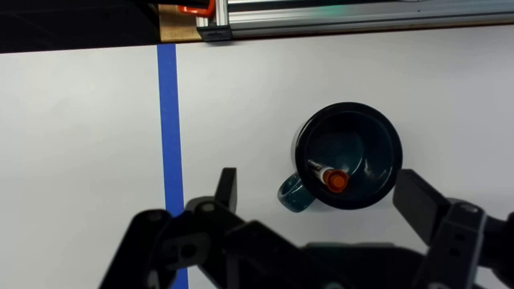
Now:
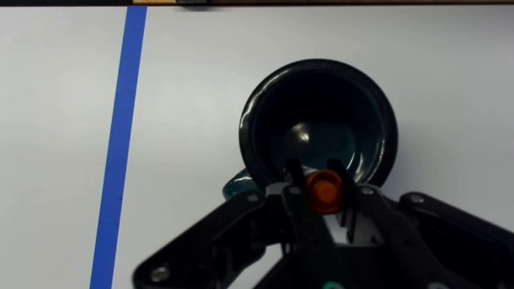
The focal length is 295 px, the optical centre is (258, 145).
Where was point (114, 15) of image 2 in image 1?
[146, 53]
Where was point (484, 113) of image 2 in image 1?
[442, 112]
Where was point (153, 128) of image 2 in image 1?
[199, 147]
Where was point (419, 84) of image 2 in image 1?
[398, 94]
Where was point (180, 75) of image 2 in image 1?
[214, 102]
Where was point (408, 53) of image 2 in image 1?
[389, 71]
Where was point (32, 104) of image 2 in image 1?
[85, 138]
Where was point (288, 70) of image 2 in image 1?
[322, 112]
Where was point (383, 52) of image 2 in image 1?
[371, 71]
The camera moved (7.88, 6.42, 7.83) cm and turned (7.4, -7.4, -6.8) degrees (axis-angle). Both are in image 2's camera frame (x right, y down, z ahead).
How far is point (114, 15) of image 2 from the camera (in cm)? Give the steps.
Same point in image 1: (146, 53)
Lens distortion: small
Corrected for the turn = (146, 53) rotated by (-7.4, 7.4, 6.8) degrees = (199, 86)
Parallax in x = 199 - 114 = 85 px
Pixels from centre = 199 - 258 = -59 px
Depth = (focal length * move right - pixels from centre * move ahead) / parallax = (295 * 7.88 - (-59) * 7.83) / 85 = (2324.6 - (-461.97)) / 85 = 2786.57 / 85 = 32.8 cm
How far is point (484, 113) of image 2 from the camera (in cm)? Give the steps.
Same point in image 1: (442, 112)
Lens distortion: small
Corrected for the turn = (442, 112) rotated by (-7.4, 7.4, 6.8) degrees = (500, 175)
Parallax in y = 175 - 113 = 62 px
Pixels from centre = 175 - 145 = 30 px
Depth = (focal length * move down - pixels from centre * move ahead) / parallax = (295 * 6.42 - 30 * 7.83) / 62 = (1893.9 - 234.9) / 62 = 1659 / 62 = 26.8 cm
